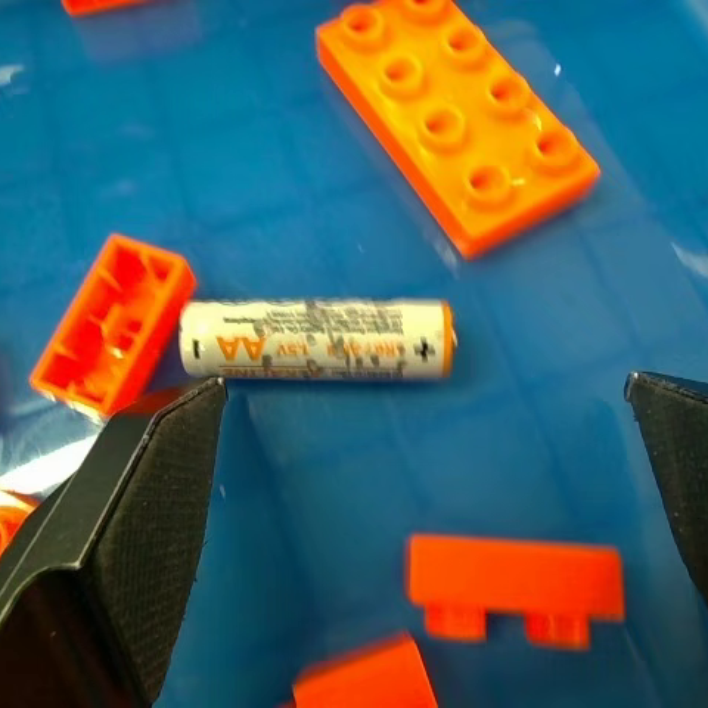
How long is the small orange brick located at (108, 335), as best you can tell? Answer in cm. 3.3
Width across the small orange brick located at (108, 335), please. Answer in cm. 1.9
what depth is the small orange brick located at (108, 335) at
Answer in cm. 10.9
